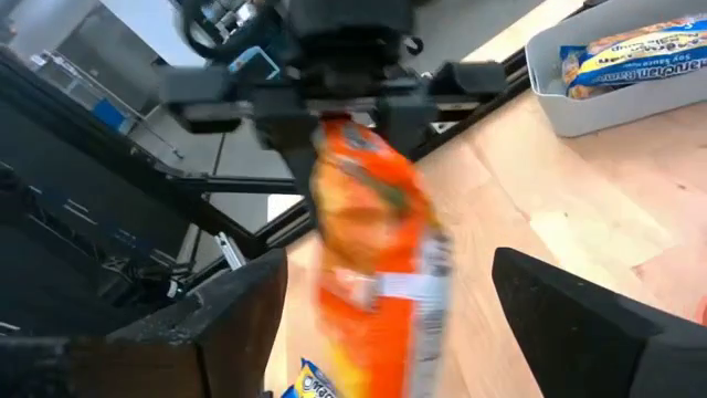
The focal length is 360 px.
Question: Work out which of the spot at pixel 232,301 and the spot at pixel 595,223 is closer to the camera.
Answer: spot at pixel 232,301

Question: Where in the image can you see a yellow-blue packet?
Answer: 635,61

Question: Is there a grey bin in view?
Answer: yes

